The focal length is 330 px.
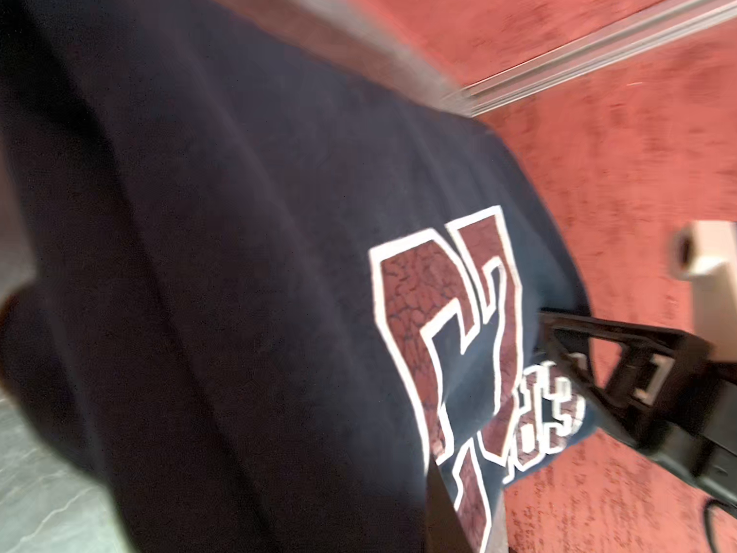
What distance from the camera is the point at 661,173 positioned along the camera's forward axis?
394 mm

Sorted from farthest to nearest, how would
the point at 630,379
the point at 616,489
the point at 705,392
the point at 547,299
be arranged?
the point at 616,489 > the point at 547,299 > the point at 630,379 > the point at 705,392

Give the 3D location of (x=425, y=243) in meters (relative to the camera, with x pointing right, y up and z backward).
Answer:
(0.024, 0.013, -0.133)

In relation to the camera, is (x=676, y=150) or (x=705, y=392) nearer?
(x=705, y=392)

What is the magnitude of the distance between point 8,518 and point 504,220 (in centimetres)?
26.2

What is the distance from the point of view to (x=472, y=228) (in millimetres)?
174

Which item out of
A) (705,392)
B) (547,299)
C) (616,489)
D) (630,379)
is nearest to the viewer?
(705,392)

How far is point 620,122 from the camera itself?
420 mm

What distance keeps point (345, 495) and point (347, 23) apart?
330 millimetres

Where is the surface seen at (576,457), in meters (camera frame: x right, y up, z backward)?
(0.320, -0.259, -0.486)

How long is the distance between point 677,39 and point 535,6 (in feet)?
0.629

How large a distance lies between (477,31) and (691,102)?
27.0 centimetres

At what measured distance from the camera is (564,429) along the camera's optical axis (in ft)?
0.676

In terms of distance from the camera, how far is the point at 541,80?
46.1 centimetres

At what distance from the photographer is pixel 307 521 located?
6.4 cm

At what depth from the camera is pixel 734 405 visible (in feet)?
0.460

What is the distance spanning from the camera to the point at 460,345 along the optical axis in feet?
0.434

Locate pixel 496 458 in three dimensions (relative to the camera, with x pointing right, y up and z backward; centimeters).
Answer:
(7.1, -9.4, -17.8)

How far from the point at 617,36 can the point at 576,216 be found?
214mm

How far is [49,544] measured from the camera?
13.9 cm

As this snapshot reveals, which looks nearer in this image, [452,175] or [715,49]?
[452,175]

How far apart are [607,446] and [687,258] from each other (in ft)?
1.266

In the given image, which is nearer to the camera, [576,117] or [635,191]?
[635,191]
